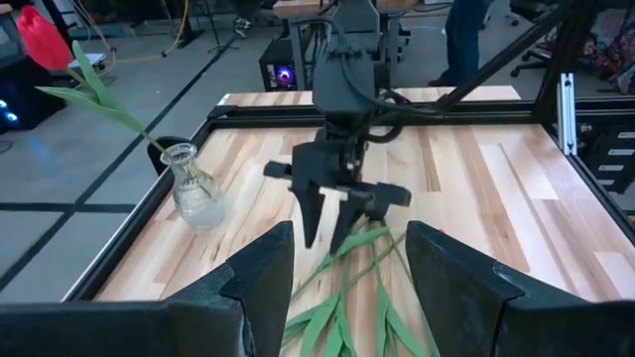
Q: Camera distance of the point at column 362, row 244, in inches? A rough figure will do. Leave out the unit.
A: 18
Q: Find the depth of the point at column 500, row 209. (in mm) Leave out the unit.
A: 495
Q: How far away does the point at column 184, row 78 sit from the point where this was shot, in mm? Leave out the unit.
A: 3343
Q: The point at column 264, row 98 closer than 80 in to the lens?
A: yes
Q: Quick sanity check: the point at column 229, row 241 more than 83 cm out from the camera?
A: no
